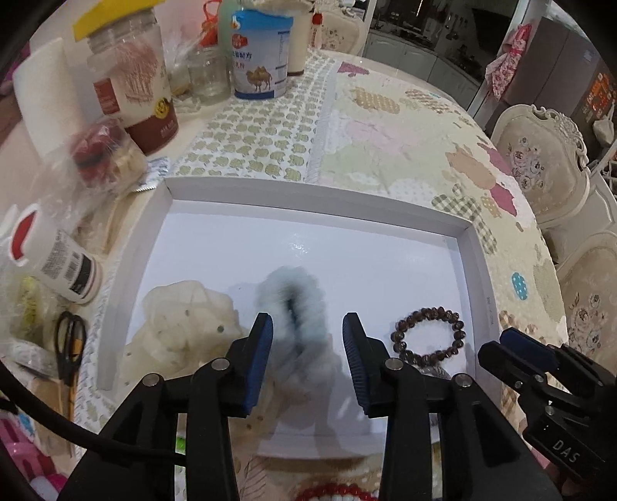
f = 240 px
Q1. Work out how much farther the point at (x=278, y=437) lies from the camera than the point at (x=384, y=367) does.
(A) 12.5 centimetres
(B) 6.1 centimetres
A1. (B)

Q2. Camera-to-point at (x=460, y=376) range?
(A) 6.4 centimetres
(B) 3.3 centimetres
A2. (A)

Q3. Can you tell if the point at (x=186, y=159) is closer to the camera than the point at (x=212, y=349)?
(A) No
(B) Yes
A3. (A)

